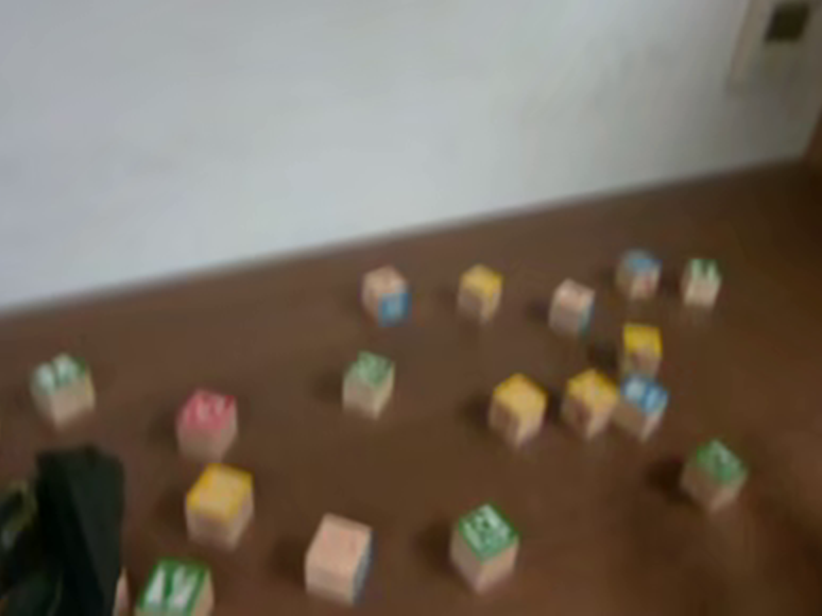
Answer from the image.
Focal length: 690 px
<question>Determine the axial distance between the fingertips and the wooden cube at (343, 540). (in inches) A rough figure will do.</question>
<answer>9 inches</answer>
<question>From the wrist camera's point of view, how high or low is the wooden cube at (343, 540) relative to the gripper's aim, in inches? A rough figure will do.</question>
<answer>11 inches down</answer>
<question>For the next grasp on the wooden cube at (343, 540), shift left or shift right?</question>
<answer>left</answer>
